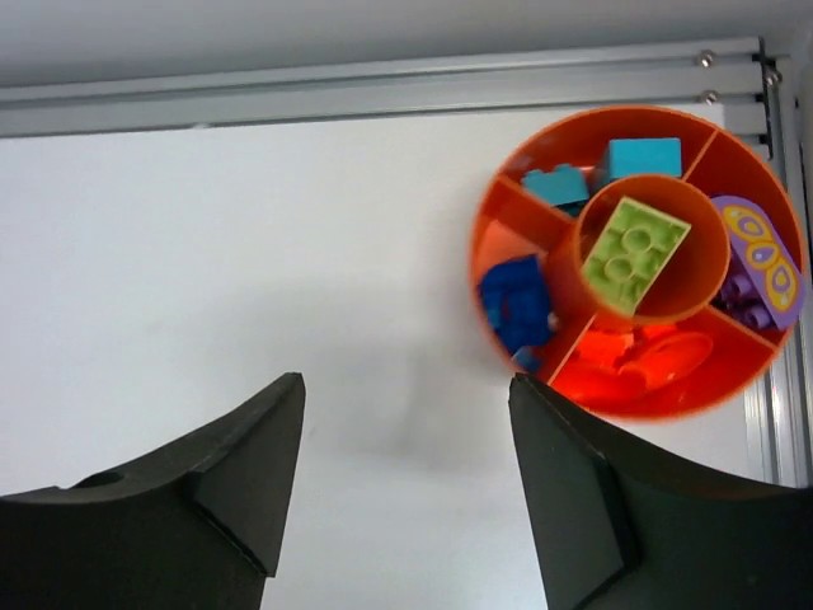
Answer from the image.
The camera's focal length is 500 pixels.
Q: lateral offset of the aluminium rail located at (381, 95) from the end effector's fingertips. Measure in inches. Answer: Around 0.7 inches to the left.
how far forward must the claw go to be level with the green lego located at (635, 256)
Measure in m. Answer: Still 0.090 meters.
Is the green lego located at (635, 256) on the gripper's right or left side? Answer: I'd say right.
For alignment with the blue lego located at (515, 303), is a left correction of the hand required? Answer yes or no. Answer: no
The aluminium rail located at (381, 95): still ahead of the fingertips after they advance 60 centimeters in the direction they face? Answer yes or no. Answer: no
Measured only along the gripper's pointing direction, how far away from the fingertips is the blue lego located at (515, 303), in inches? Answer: Something like 3.8 inches.
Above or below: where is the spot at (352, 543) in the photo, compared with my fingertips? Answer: The spot at (352, 543) appears below the fingertips in the photo.
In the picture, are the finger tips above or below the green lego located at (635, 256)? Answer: The finger tips appear below the green lego located at (635, 256) in the picture.
